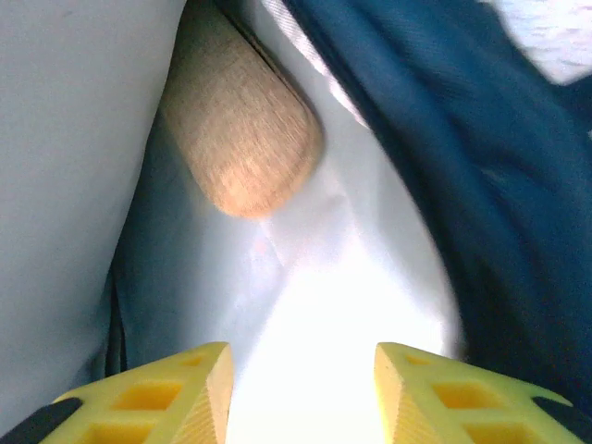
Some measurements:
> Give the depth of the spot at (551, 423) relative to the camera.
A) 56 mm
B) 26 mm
A)
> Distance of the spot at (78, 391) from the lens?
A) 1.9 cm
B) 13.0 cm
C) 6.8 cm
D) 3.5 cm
C)
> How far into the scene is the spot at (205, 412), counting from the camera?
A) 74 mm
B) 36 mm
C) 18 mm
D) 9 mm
A)
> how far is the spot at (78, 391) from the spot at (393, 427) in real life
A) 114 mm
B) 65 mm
B)
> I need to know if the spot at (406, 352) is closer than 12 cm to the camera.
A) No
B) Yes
B)
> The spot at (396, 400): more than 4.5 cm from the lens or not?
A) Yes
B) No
A)
